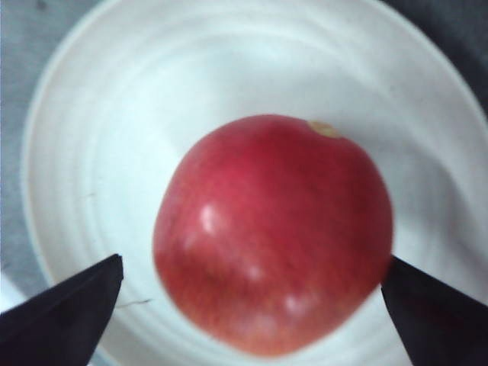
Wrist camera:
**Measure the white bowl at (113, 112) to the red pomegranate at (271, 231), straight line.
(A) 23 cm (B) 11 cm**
(B)

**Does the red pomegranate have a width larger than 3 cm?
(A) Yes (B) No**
(A)

